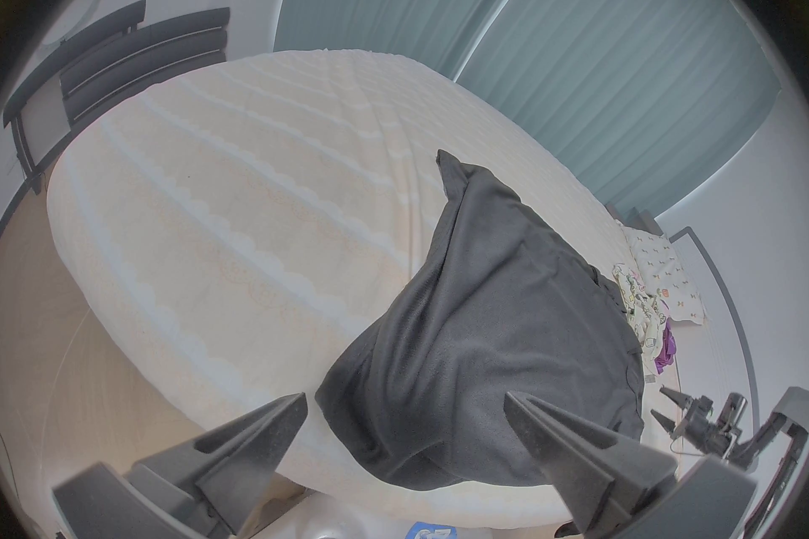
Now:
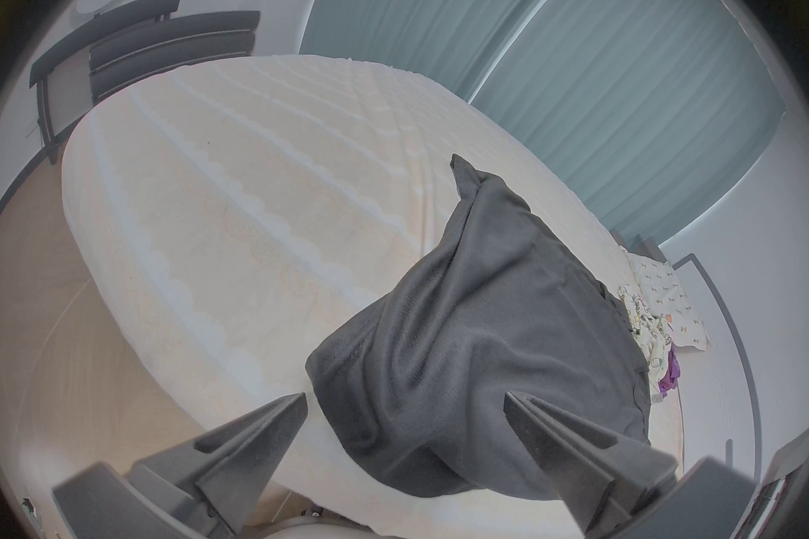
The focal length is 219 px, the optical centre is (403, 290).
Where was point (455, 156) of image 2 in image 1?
[441, 152]
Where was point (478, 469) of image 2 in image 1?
[465, 466]
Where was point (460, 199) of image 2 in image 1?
[448, 201]
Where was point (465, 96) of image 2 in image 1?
[450, 74]
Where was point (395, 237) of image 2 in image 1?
[384, 258]
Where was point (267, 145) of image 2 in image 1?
[248, 171]
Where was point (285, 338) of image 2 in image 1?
[293, 373]
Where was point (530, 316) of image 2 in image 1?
[518, 317]
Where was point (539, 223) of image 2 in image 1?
[530, 213]
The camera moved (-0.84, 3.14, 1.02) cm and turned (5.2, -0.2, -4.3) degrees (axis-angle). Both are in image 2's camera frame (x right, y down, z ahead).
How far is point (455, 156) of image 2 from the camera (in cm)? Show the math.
In image 1: (441, 152)
Lens distortion: too large to triangulate
Estimated depth ≈ 30.7 cm
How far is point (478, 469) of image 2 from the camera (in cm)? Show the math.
In image 1: (465, 466)
Lens distortion: too large to triangulate
Estimated depth ≈ 10.5 cm
